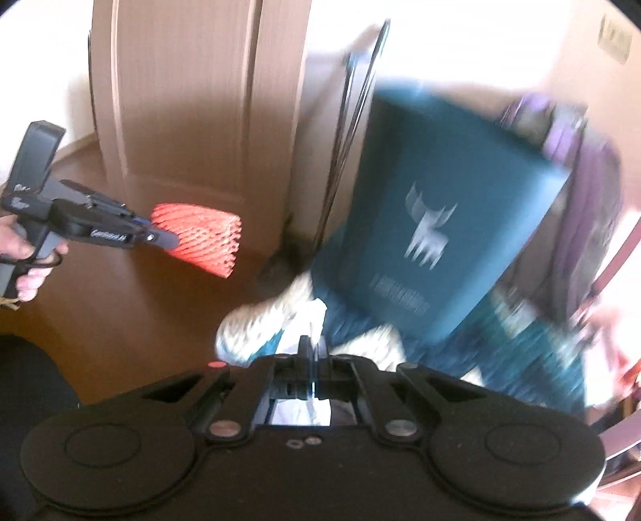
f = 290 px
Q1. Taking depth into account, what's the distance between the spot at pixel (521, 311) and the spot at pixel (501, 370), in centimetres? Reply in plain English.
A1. Taking depth into account, the spot at pixel (521, 311) and the spot at pixel (501, 370) are 16.2 cm apart.

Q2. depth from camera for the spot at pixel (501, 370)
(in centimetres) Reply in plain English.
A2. The camera sees the spot at pixel (501, 370) at a depth of 37.3 cm.

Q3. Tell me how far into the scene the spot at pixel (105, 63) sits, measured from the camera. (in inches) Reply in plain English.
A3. The distance from the camera to the spot at pixel (105, 63) is 23.1 in.

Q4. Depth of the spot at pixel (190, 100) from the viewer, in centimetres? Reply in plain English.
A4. The z-distance from the camera to the spot at pixel (190, 100) is 67.7 cm.

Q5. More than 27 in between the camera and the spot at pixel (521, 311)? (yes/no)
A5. no

